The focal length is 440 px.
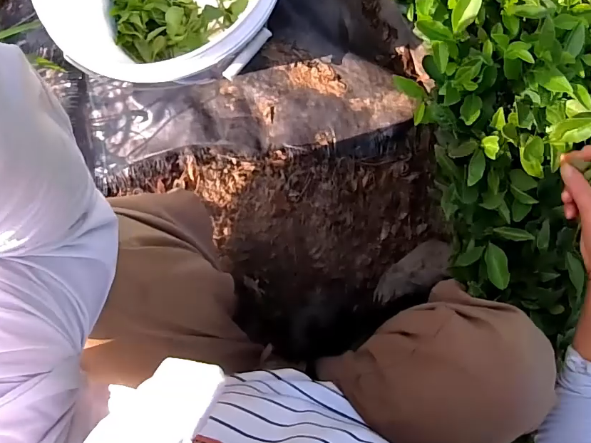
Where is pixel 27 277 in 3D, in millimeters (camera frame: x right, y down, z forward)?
(-142, 32, 202)

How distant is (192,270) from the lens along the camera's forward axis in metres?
0.342

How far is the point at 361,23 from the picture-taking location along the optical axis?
0.644 meters

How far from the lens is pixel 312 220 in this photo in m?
0.661

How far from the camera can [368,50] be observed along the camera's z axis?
0.654m

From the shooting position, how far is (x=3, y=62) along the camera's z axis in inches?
4.81

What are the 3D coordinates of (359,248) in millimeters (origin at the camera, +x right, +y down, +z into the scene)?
(101, 43, 683)

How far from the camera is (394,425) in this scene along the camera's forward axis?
0.376 meters

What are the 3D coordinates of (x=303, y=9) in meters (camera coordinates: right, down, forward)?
(0.027, -0.309, 0.595)

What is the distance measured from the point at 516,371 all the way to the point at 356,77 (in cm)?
45.0

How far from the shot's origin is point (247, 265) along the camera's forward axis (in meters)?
0.661

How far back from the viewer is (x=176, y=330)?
1.096ft

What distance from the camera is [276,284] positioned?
2.236 feet

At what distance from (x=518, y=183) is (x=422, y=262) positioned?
23.1 cm
